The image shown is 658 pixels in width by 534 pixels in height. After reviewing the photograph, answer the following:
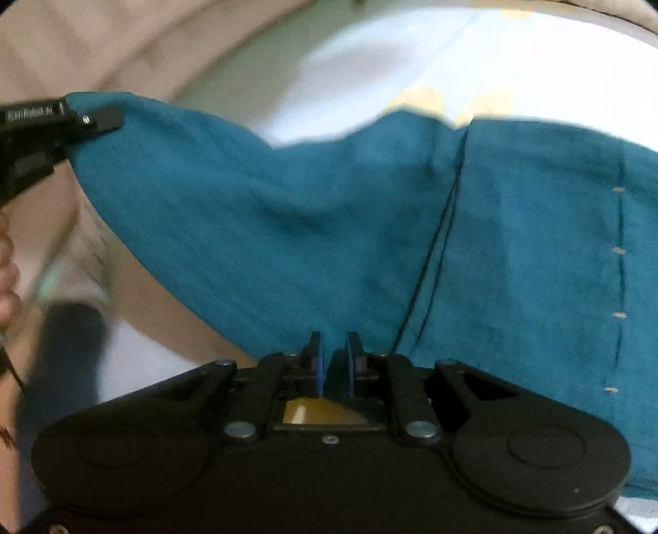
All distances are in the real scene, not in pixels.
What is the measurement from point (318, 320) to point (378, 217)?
70 mm

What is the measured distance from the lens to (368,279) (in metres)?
0.167

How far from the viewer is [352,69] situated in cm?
33.3

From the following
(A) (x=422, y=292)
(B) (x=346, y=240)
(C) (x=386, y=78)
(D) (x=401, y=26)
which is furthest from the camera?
(D) (x=401, y=26)

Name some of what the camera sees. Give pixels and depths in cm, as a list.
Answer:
- teal pants [329, 229]: 18.1 cm

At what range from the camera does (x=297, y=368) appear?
0.099 m

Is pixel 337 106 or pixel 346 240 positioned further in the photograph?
pixel 337 106

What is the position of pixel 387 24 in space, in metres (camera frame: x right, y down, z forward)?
(0.089, -0.420, 0.392)

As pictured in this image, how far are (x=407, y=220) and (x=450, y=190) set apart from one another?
33 mm

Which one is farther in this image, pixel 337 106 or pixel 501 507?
pixel 337 106

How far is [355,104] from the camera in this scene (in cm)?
28.3

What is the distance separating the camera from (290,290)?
0.168m

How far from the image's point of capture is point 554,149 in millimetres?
151

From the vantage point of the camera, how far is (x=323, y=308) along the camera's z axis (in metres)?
0.164

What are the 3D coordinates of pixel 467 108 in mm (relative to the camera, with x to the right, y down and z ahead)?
(114, -142, 221)

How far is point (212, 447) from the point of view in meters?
0.051

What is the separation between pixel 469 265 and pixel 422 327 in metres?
0.039

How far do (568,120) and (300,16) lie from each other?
0.801m
